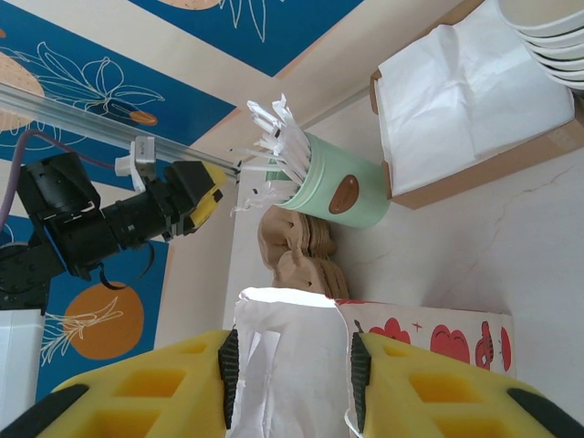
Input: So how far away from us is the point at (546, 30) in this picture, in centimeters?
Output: Roughly 22.3 cm
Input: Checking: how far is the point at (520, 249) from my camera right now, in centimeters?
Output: Roughly 37.3 cm
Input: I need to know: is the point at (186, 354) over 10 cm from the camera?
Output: No
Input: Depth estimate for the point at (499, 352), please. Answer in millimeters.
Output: Roughly 335 mm
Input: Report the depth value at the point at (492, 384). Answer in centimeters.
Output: Roughly 6.4 cm
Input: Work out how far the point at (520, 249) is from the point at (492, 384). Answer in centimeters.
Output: Roughly 37.0 cm
